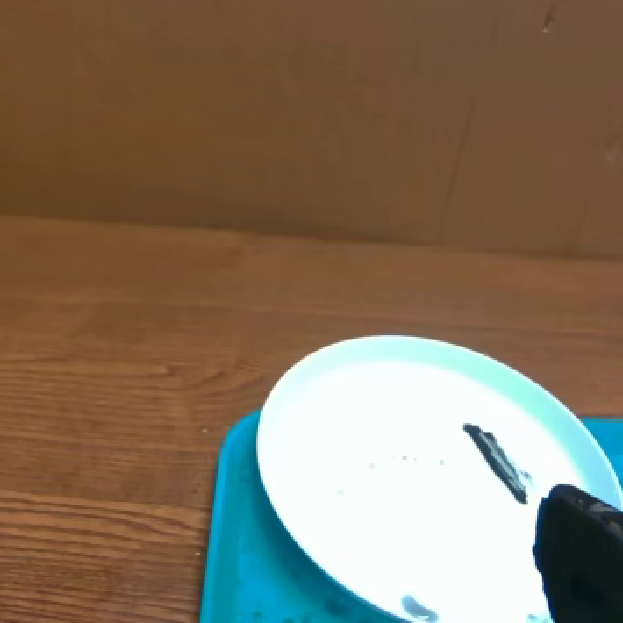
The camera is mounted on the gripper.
- How far must I translate sideways so my jaws align with the light blue plate seen at (427, 465)?
Options: 90 mm right | 90 mm left
- 90 mm right
- Please tell me the depth of the light blue plate seen at (427, 465) as seen from the camera.
Options: 152 mm | 310 mm
- 310 mm
